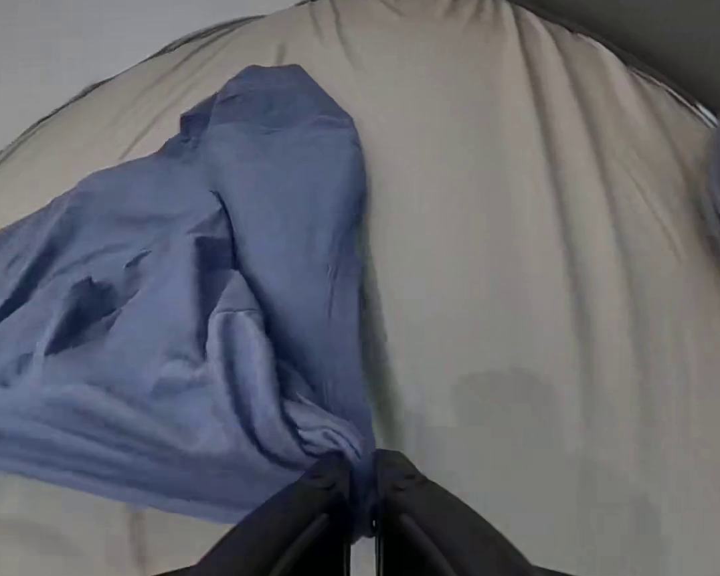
Comparing how far the spot at pixel (496,457) and the spot at pixel (172,197) are from the camera, the nearer is the spot at pixel (496,457).
The distance from the camera to the spot at pixel (348,162) is 299 mm.
Measured from the camera, the spot at pixel (487,342) is 209 mm away.
Looking through the camera, the spot at pixel (365,301) is about 243 mm away.
As far as I can tell, the spot at pixel (36,193) is 532 mm from the camera.
From the viewpoint of this photo, the spot at pixel (397,164) is 320 mm away.
The spot at pixel (348,162) and the spot at pixel (496,457) sit about 240 mm from each other.
